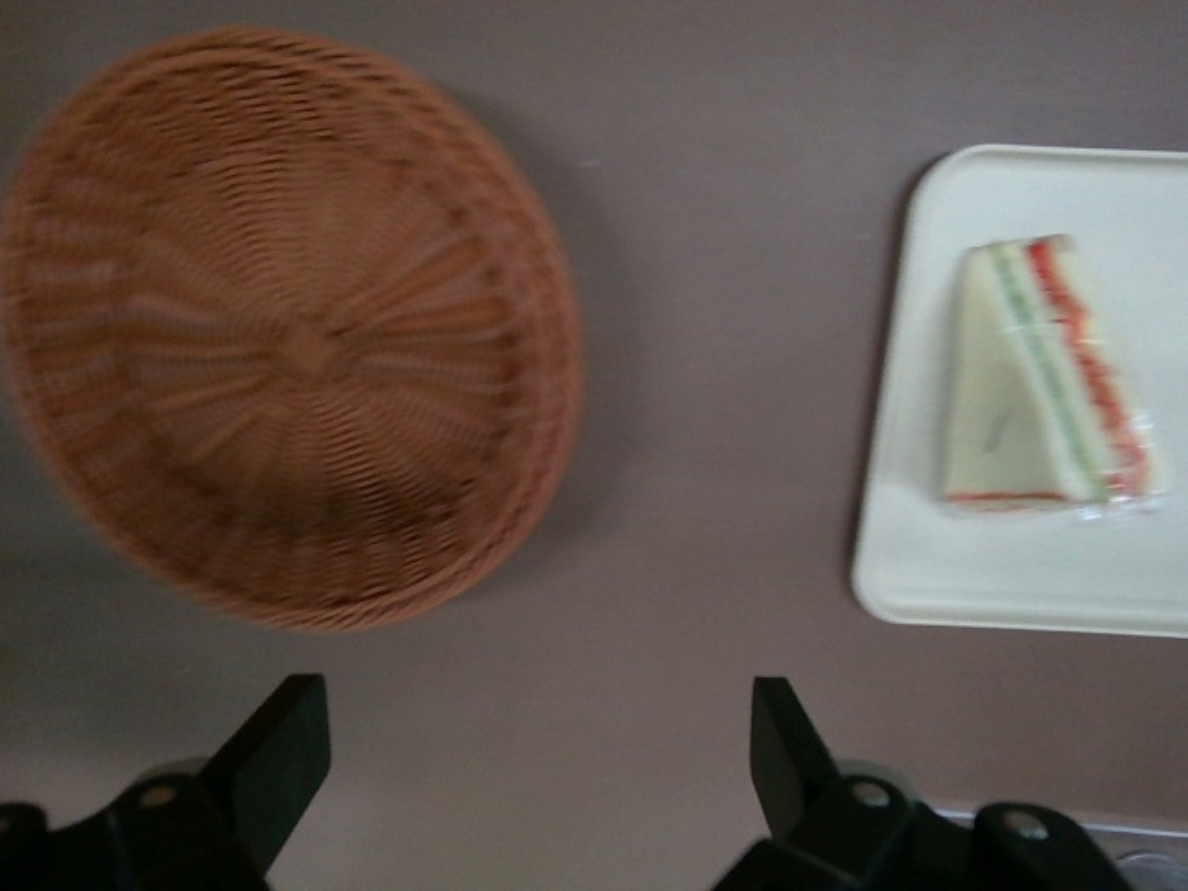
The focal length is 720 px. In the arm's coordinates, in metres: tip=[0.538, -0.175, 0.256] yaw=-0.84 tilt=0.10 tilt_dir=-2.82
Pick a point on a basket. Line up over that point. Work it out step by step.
Basket: pixel (290, 323)
Where the gripper would land: (592, 431)
Gap right in the image ≈ -0.161 m
Gap up in the image ≈ 0.064 m
Image right, in the arm's axes = (cos(yaw), sin(yaw)) = (cos(-0.84), sin(-0.84)) = (0.667, -0.745)
Image up, in the arm's axes = (-sin(yaw), cos(yaw)) = (0.745, 0.667)
Move = gap right × image right + gap up × image up = -0.161 × (0.667, -0.745) + 0.064 × (0.745, 0.667) = (-0.060, 0.163) m
Target = tip + move = (0.538, -0.175) + (-0.060, 0.163) = (0.478, -0.012) m
Distance to move = √((-0.060)² + 0.163²) = 0.174 m
Lined up to begin with (within 0.02 m)? 0.174 ≥ 0.02, so no
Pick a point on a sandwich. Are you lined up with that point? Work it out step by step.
Sandwich: pixel (1042, 381)
Where the gripper would land: (592, 431)
Gap right in the image ≈ 0.226 m
Gap up in the image ≈ 0.034 m
Image right, in the arm's axes = (cos(yaw), sin(yaw)) = (cos(-0.84), sin(-0.84)) = (0.667, -0.745)
Image up, in the arm's axes = (-sin(yaw), cos(yaw)) = (0.745, 0.667)
Move = gap right × image right + gap up × image up = 0.226 × (0.667, -0.745) + 0.034 × (0.745, 0.667) = (0.176, -0.146) m
Target = tip + move = (0.538, -0.175) + (0.176, -0.146) = (0.714, -0.321) m
Distance to move = √(0.176² + (-0.146)²) = 0.229 m
Lined up (within 0.02 m)? 0.229 ≥ 0.02, so no
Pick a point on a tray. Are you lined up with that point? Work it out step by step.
Tray: pixel (927, 578)
Where the gripper would land: (592, 431)
Gap right in the image ≈ 0.199 m
Gap up in the image ≈ -0.091 m
Image right, in the arm's axes = (cos(yaw), sin(yaw)) = (cos(-0.84), sin(-0.84)) = (0.667, -0.745)
Image up, in the arm's axes = (-sin(yaw), cos(yaw)) = (0.745, 0.667)
Move = gap right × image right + gap up × image up = 0.199 × (0.667, -0.745) + (-0.091) × (0.745, 0.667) = (0.065, -0.209) m
Target = tip + move = (0.538, -0.175) + (0.065, -0.209) = (0.603, -0.384) m
Distance to move = √(0.065² + (-0.209)²) = 0.219 m
Lined up (within 0.02 m)? 0.219 ≥ 0.02, so no
